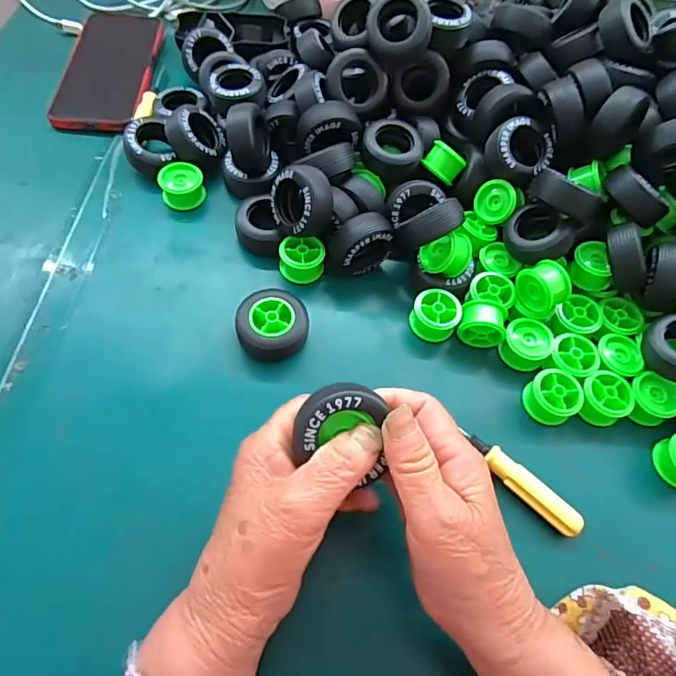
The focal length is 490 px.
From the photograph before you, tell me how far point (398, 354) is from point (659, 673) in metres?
0.222

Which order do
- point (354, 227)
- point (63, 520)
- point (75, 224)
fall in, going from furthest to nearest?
point (75, 224) → point (354, 227) → point (63, 520)

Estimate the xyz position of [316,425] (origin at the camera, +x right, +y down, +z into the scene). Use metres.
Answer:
(-0.010, 0.041, 0.227)

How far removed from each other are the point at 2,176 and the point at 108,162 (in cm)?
8.4

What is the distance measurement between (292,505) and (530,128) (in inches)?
13.02

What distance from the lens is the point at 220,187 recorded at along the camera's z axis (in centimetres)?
42.2

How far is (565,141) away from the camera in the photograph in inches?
14.37

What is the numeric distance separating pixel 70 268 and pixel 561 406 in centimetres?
36.7

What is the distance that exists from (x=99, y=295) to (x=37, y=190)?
0.123 meters

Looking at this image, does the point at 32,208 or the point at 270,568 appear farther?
the point at 32,208

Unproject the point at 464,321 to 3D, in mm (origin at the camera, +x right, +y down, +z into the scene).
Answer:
(91, -12, 352)

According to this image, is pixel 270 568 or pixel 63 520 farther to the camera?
pixel 63 520

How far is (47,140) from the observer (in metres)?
0.435

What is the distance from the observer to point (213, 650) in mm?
203

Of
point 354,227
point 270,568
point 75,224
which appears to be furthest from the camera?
point 75,224

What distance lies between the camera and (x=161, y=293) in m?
0.366

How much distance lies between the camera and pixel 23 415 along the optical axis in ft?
1.022

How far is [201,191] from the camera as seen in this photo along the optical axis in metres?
0.409

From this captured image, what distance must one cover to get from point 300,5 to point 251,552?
0.537 metres

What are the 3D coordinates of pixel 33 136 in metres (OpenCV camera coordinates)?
(-0.269, -0.179, 0.435)

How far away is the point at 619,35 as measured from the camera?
1.212 feet

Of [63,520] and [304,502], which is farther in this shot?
[63,520]

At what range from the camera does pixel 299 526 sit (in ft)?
0.681
